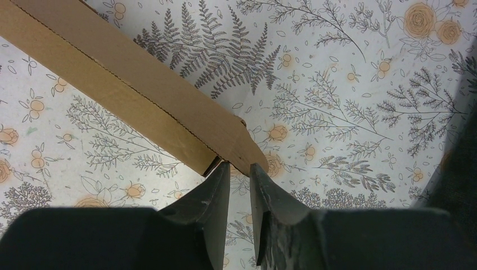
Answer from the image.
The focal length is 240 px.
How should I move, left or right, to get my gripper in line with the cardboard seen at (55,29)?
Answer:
left
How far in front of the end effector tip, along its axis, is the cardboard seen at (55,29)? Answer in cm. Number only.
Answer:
6.0
